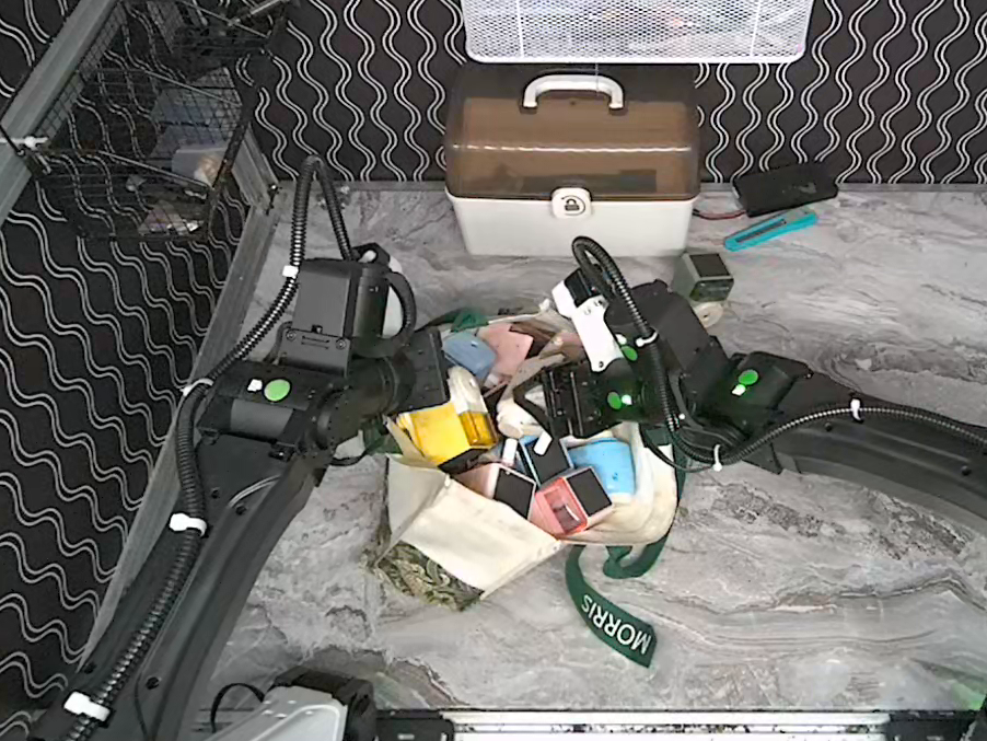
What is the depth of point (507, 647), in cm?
82.5
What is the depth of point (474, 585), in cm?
80.5
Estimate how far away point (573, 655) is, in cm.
82.3
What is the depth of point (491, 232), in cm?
109.7
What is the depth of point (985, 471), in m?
0.49
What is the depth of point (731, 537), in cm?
89.7
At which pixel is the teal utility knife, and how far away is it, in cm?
(781, 227), 116.6 cm
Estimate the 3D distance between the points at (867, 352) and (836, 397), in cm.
49.7
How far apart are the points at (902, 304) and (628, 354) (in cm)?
60.3
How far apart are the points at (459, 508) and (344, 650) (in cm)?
24.9
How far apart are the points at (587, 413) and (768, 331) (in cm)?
41.7
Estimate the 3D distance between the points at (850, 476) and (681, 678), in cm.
37.6
